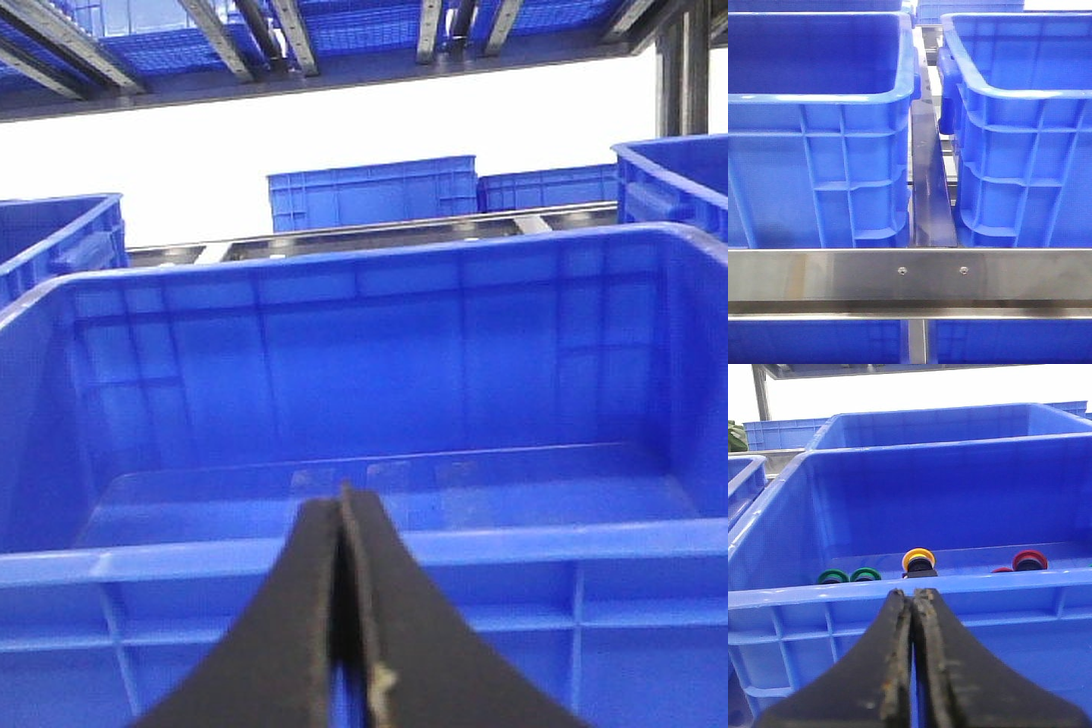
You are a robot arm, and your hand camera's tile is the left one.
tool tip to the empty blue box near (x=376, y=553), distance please 2.5 centimeters
